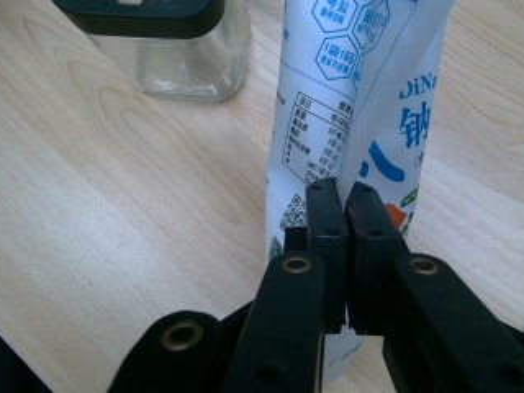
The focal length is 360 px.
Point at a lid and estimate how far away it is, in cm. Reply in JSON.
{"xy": [126, 18], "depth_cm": 14.7}
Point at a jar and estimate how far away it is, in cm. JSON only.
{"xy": [176, 41], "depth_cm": 16.2}
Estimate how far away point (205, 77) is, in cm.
20.1
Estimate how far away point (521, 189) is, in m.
0.22
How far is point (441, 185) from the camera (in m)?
0.22
